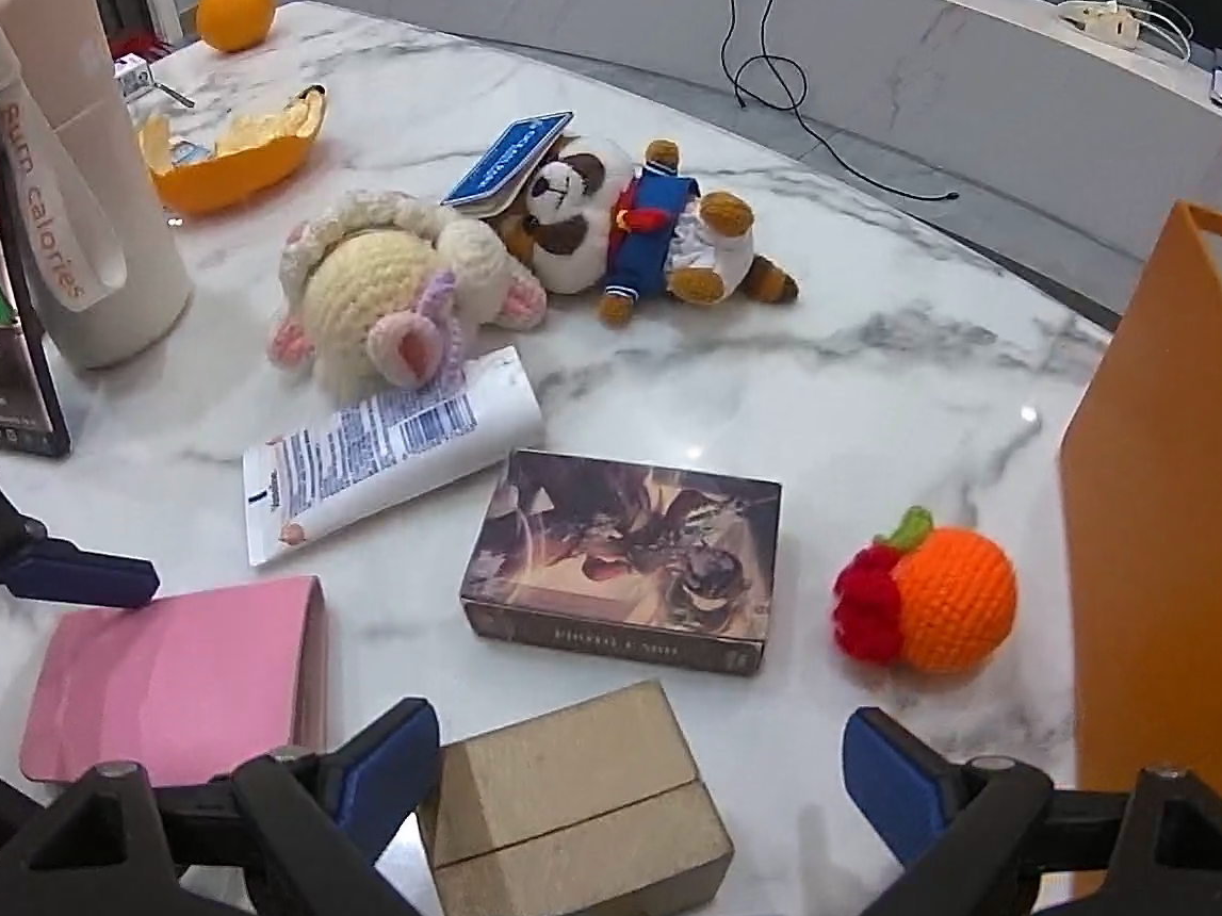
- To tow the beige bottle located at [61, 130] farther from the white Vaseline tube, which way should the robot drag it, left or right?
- left
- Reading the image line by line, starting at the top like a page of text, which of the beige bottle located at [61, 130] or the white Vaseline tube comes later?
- the white Vaseline tube
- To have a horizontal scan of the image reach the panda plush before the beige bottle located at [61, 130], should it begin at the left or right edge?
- right
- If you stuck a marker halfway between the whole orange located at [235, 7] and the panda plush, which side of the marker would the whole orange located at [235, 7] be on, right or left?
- left
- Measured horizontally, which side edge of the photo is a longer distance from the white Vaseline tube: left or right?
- right
